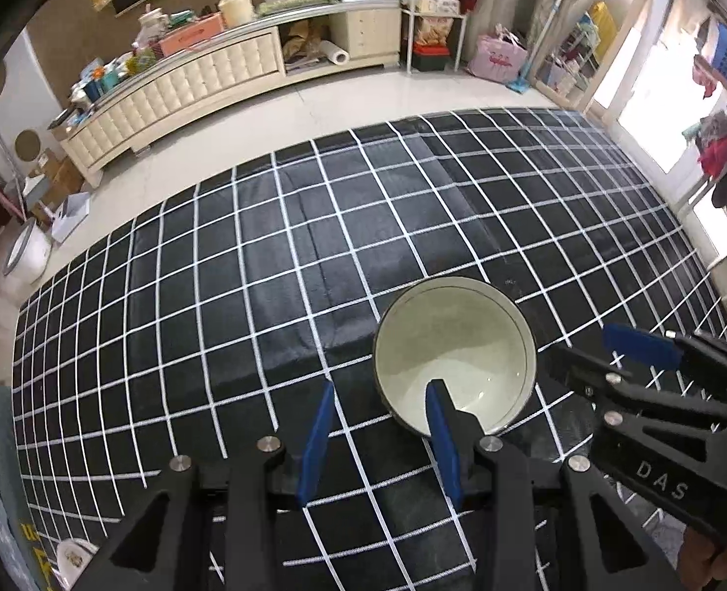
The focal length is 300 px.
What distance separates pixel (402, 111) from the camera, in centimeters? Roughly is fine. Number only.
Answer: 105
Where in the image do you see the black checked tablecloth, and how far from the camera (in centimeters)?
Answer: (274, 252), 27 centimeters
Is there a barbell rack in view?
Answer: no
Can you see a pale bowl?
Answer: yes
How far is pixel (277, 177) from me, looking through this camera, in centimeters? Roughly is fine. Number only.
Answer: 31
